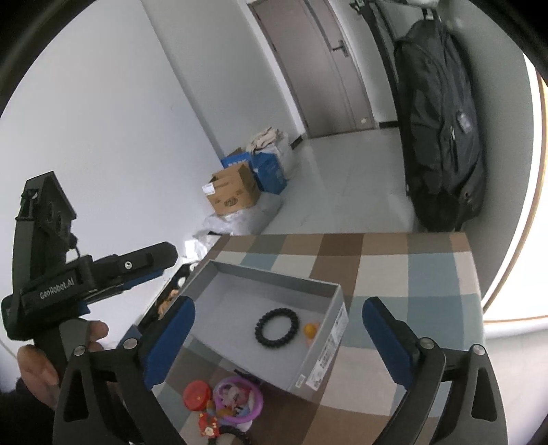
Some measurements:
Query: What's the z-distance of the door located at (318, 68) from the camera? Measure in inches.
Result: Approximately 68.1 in.
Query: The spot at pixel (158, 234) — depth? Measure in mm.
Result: Around 1002 mm.
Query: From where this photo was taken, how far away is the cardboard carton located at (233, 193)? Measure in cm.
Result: About 115.3 cm from the camera.
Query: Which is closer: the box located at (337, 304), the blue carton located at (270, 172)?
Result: The box sits closer.
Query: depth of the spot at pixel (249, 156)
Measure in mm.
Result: Its depth is about 1243 mm.
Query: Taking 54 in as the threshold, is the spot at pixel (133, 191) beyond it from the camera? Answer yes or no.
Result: No.
